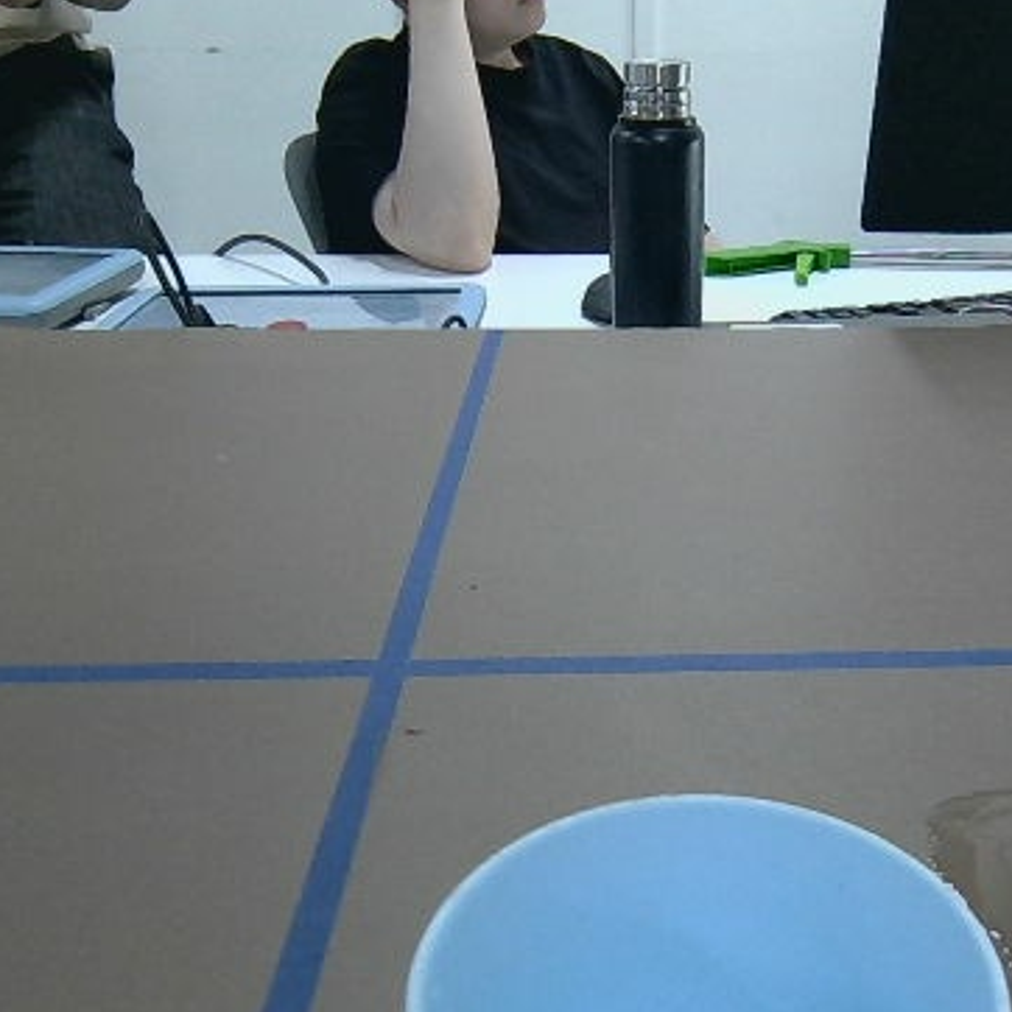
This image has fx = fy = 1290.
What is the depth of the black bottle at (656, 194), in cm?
94.3
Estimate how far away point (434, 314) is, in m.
1.046
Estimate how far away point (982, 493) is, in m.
0.540
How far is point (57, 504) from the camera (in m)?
0.520
